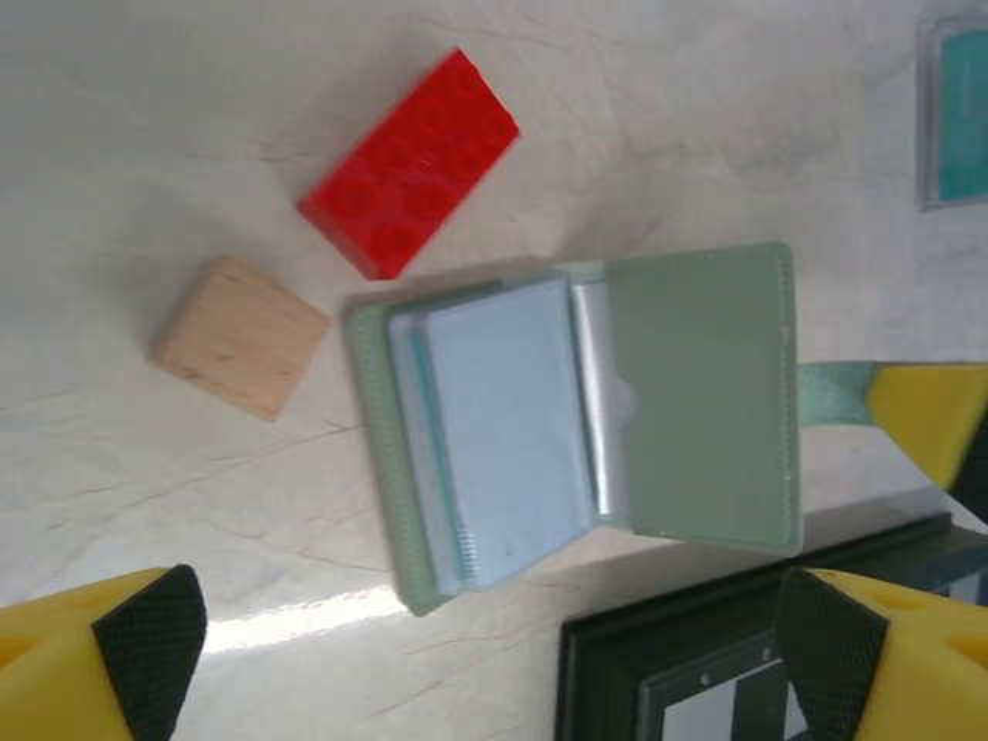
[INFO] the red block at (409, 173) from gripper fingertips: 12.0 centimeters
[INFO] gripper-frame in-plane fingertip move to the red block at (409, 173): left: 2.2 centimeters and up: 4.8 centimeters
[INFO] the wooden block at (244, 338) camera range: 14.0 centimeters
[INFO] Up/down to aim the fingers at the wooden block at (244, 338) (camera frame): up
